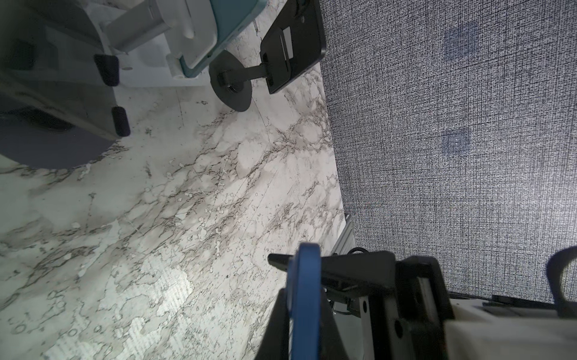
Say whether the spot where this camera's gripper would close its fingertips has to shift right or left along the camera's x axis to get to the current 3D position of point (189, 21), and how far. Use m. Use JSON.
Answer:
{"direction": "left", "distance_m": 0.082}

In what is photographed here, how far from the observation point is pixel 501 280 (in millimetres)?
629

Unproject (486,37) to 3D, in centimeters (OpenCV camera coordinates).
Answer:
(45.5, -33.1, 48.4)

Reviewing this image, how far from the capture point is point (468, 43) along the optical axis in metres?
0.502

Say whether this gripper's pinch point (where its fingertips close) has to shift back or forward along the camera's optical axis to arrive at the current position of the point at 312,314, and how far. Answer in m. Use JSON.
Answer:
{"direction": "back", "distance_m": 0.036}

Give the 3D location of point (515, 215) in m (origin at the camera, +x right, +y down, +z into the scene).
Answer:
(0.611, 0.080, 0.564)

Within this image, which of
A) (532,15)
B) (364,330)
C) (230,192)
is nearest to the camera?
(364,330)

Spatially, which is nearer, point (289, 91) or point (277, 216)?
point (277, 216)

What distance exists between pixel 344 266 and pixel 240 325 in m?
0.272

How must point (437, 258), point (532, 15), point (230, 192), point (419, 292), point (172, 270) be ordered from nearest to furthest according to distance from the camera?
point (419, 292) < point (172, 270) < point (230, 192) < point (532, 15) < point (437, 258)

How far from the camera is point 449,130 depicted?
22.62 inches

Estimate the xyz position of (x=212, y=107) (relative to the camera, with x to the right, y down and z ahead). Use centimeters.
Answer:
(-12.0, -10.3, 28.7)

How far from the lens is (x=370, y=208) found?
76.0 centimetres

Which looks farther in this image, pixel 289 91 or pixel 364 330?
pixel 289 91

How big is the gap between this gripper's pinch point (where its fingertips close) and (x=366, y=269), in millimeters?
47

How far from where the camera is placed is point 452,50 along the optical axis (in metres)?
0.520

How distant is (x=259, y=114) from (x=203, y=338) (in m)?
0.330

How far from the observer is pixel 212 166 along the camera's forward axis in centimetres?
28.3

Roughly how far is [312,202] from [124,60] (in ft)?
1.398

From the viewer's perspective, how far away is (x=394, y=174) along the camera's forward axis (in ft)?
2.234

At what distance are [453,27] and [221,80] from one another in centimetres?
58.9

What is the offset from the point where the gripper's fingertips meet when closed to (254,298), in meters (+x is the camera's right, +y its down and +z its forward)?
(-0.069, 0.128, 0.244)

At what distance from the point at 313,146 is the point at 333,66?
0.296 metres

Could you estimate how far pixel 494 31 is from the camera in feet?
1.557

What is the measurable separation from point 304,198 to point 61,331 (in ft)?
1.319

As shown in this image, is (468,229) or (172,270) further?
(468,229)

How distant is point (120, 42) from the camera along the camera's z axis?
6.87 inches
